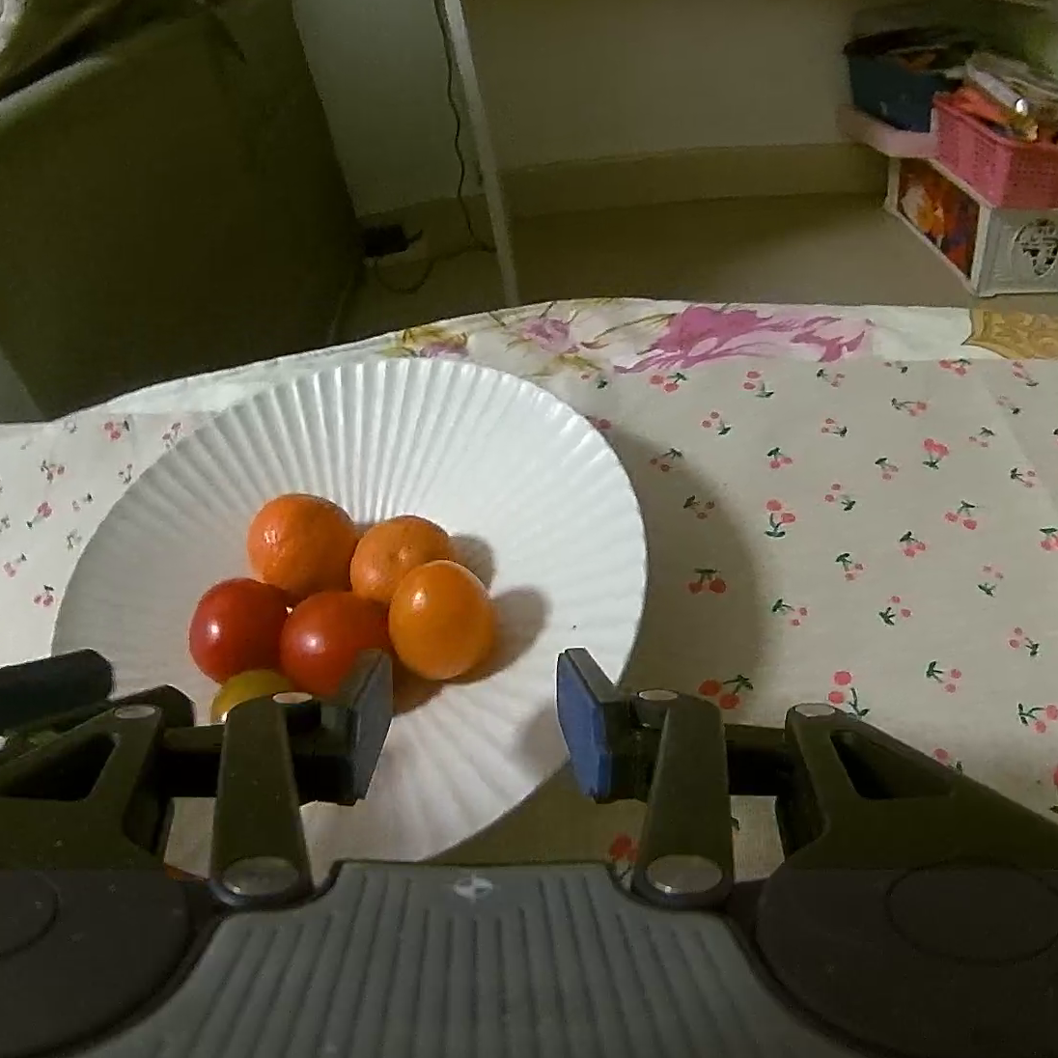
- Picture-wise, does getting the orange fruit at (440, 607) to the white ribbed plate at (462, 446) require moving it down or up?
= up
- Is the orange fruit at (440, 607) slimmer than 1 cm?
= No
